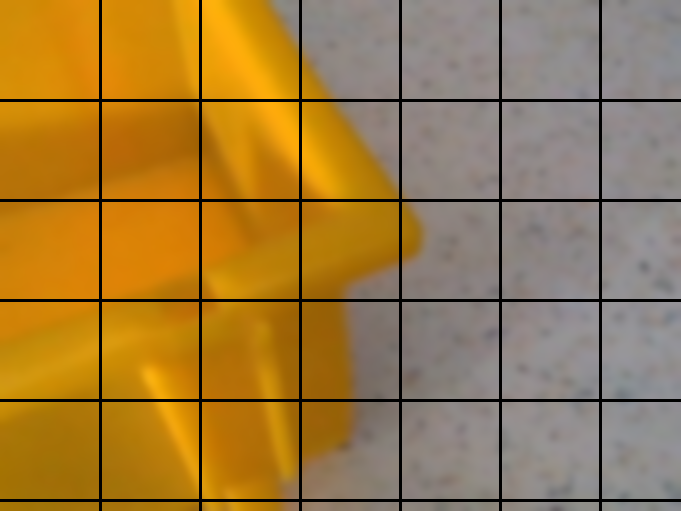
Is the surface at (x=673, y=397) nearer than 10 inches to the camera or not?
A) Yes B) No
A) Yes
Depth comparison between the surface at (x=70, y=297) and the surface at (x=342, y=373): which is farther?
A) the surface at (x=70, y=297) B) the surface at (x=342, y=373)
A) the surface at (x=70, y=297)
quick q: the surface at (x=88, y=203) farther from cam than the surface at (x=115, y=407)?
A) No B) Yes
B) Yes
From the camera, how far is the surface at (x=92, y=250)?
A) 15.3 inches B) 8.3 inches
B) 8.3 inches
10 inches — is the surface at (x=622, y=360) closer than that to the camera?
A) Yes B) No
A) Yes
